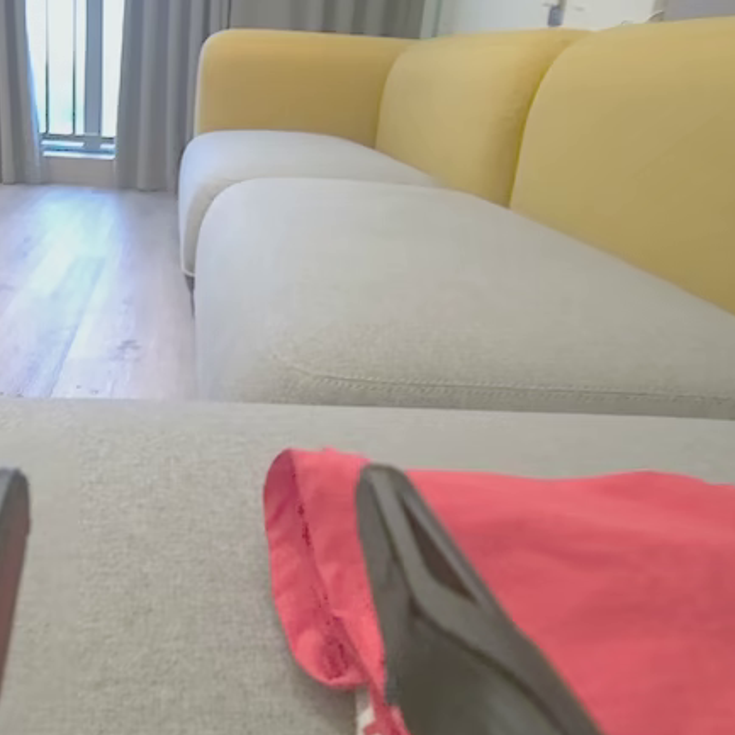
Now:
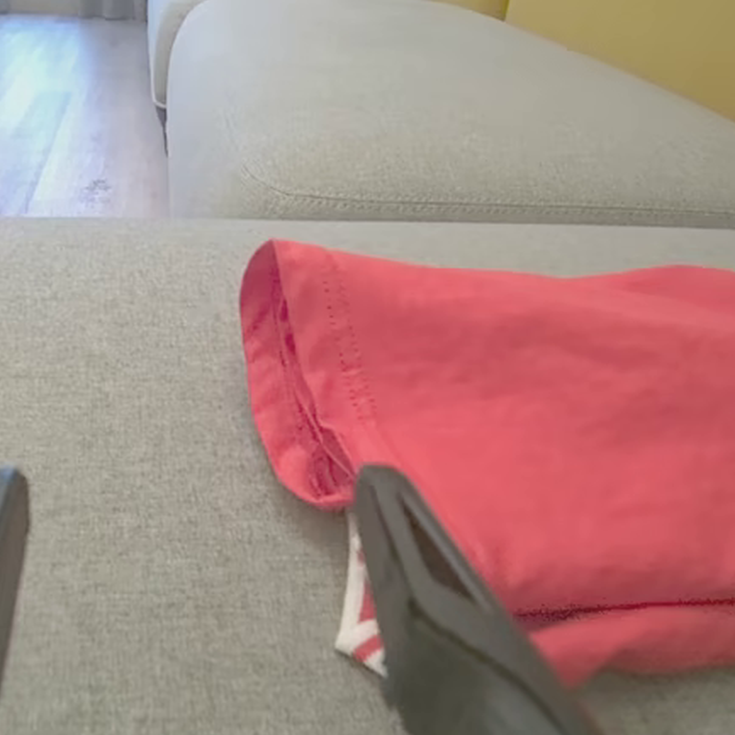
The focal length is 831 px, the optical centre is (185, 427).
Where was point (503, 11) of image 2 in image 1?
[507, 198]
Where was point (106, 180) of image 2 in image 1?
[135, 341]
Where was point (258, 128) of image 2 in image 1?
[280, 311]
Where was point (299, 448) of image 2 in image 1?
[314, 632]
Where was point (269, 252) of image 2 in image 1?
[288, 457]
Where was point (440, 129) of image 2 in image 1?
[446, 318]
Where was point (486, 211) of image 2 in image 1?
[490, 394]
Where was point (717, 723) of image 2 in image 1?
out of view
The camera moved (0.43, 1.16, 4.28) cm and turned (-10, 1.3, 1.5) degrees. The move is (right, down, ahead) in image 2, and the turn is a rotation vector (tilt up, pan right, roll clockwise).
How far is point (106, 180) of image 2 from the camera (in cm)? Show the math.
In image 1: (135, 341)
Lens distortion: small
Without the rotation = (135, 341) rotated by (10, -1.3, -1.5) degrees = (110, 192)
Disparity in y = 192 − 180 = 12 px
Pixels from centre = 192 − 427 = -235 px
Depth = (focal length × move down − pixels from centre × move ahead) ÷ disparity = (831 × 1.16 − (-235) × 4.28) ÷ 12 = (963.96 − (-1005.8)) ÷ 12 = 1969.76 ÷ 12 = 164.1 cm
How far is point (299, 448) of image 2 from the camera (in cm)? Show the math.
In image 1: (314, 632)
Lens distortion: small
Without the rotation = (314, 632) rotated by (10, -1.3, -1.5) degrees = (295, 480)
Disparity in y = 480 − 448 = 32 px
Pixels from centre = 480 − 427 = 53 px
Depth = (focal length × move down − pixels from centre × move ahead) ÷ disparity = (831 × 1.16 − 53 × 4.28) ÷ 32 = (963.96 − 226.84) ÷ 32 = 737.12 ÷ 32 = 23.0 cm
